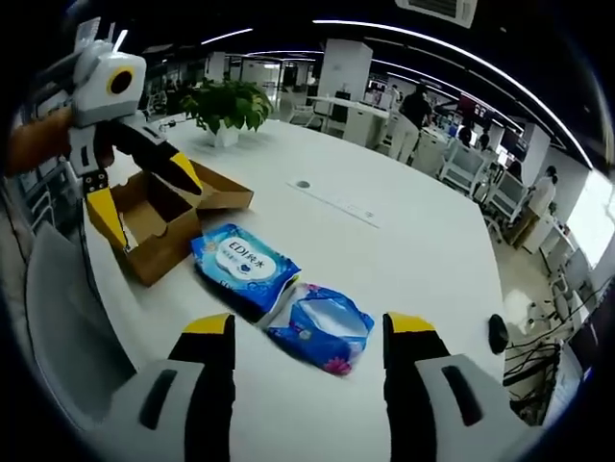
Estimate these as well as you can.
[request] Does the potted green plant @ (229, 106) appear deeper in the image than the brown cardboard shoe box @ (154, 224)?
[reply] yep
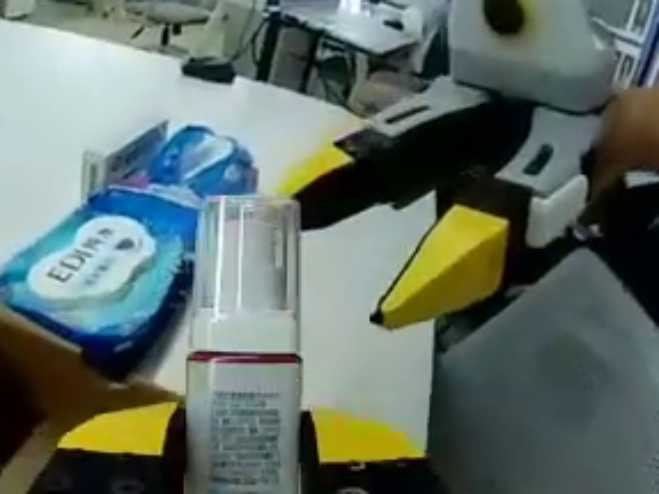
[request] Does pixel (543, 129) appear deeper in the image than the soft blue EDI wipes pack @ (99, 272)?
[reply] nope
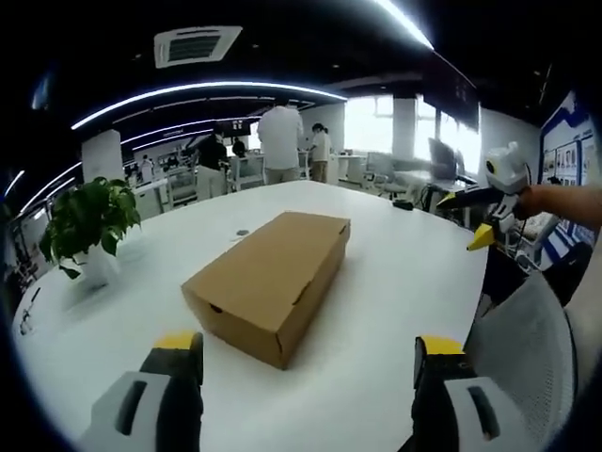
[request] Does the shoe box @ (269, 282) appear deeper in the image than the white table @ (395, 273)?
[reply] nope
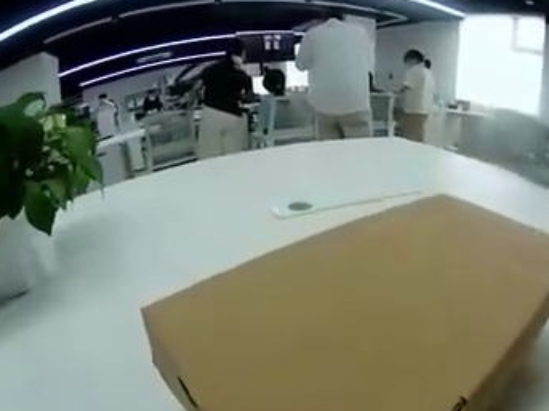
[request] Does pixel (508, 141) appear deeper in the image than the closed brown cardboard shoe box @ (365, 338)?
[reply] yep
